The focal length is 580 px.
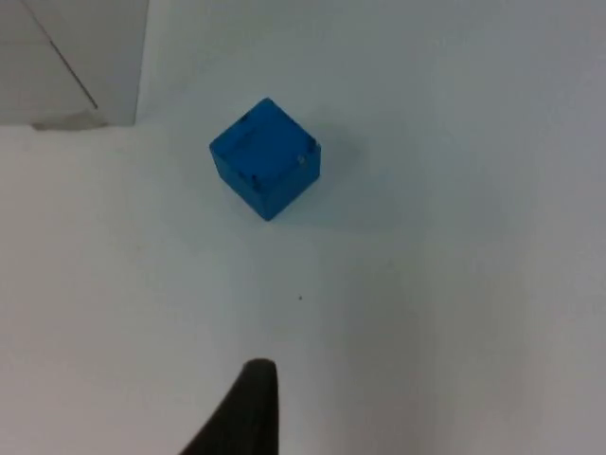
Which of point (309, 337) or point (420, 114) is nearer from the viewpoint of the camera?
point (309, 337)

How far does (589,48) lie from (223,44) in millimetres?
269

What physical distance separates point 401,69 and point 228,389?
257mm

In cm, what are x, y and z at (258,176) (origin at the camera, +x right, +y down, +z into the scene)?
(-2.6, -4.0, 34.5)

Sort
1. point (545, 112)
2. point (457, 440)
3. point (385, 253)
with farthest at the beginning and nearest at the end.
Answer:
point (545, 112) → point (385, 253) → point (457, 440)

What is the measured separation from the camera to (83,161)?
40.7 cm

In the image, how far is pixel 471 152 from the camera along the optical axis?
40.1 cm

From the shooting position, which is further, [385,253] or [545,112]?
[545,112]

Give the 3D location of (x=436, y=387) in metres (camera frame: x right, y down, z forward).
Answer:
(0.081, 0.086, 0.350)

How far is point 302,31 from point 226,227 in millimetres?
166

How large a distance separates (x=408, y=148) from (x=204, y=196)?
0.146m

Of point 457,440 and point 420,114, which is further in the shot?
point 420,114

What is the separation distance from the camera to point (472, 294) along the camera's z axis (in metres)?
0.368

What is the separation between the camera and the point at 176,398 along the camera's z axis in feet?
1.155

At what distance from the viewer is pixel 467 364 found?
0.353 meters

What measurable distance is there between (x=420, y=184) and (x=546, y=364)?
0.138 meters

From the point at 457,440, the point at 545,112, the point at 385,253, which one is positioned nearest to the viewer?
the point at 457,440

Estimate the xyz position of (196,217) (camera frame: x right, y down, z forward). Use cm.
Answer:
(-7.1, -1.8, 39.1)

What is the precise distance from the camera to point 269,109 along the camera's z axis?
0.360 meters

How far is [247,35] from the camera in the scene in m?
0.440

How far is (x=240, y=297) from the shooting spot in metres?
0.372

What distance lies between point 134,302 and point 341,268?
13.5cm

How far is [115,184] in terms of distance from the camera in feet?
1.314
